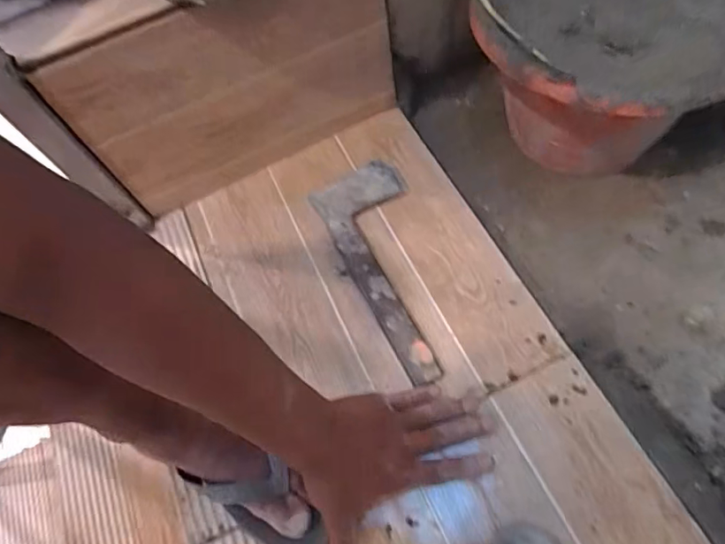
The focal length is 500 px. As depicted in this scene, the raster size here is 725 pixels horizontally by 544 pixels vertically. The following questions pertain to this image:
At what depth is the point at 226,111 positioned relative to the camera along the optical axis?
1.882 ft

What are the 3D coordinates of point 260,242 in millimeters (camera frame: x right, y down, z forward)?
(-125, -36, 621)

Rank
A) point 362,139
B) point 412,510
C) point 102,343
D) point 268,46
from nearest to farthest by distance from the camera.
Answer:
point 102,343, point 412,510, point 268,46, point 362,139

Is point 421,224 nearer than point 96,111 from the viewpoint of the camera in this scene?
No

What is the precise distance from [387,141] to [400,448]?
0.40 m

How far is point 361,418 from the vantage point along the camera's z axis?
42.9 centimetres

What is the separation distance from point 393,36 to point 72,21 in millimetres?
358

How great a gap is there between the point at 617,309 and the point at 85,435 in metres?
0.78

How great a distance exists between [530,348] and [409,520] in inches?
8.15

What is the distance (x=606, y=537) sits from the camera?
1.425 ft

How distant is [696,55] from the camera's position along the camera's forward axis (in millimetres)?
471

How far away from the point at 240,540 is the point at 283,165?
44.0 cm

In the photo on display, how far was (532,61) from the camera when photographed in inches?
19.08

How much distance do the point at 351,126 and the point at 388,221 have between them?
6.52 inches

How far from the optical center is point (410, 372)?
1.689 feet

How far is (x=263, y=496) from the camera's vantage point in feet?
1.48

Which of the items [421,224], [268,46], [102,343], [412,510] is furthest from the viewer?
[421,224]

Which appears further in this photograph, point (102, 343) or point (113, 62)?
point (113, 62)

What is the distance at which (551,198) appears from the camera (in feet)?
2.05

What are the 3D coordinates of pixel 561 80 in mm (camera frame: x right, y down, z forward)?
(194, -186, 475)

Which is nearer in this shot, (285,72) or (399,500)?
(399,500)

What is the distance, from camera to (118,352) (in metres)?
0.31

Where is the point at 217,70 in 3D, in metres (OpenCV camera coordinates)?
(-0.152, -0.213, 0.528)
